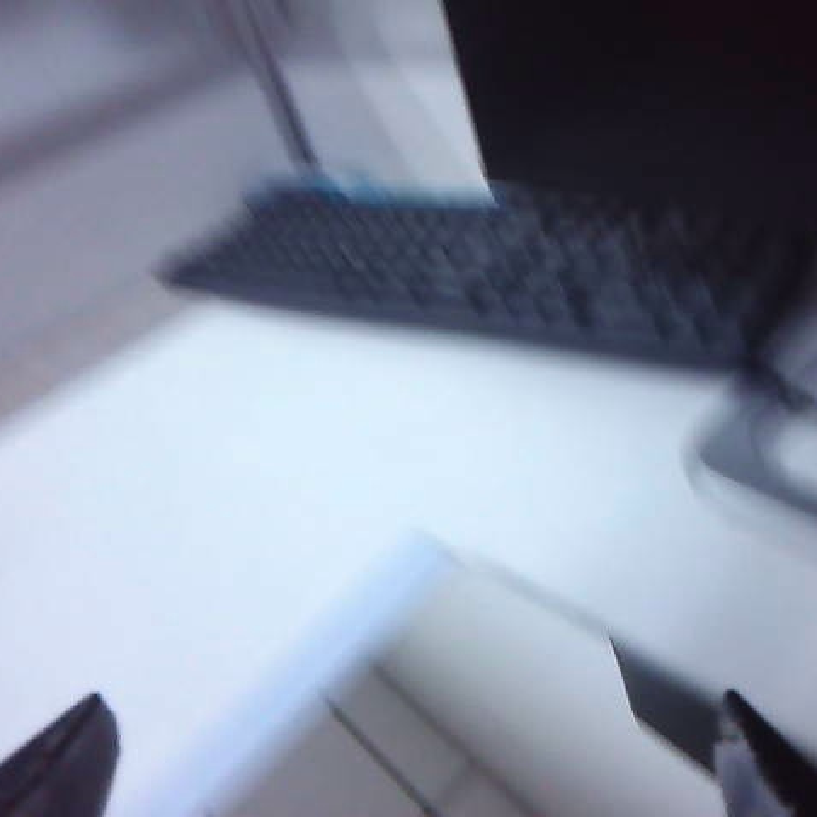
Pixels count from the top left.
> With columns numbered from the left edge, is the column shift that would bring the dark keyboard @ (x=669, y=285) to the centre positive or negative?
negative
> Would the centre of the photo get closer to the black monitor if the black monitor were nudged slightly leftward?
yes
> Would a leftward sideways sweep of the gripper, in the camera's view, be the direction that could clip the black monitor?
no
